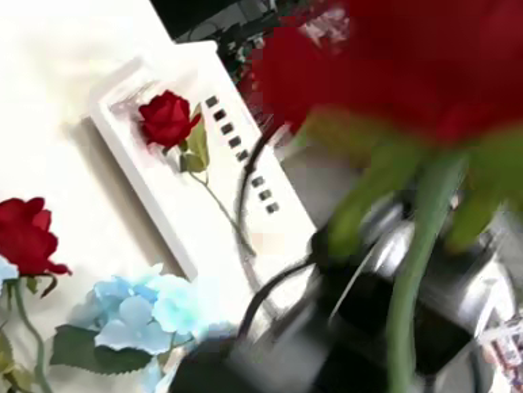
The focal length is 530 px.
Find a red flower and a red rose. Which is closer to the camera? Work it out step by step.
Red flower: pixel (21, 233), depth ≈ 41.5 cm
Red rose: pixel (167, 118), depth ≈ 72.4 cm
Comparison: 41.5 < 72.4
Closer: red flower
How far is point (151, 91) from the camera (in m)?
0.782
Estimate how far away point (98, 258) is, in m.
0.570
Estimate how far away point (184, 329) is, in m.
0.455
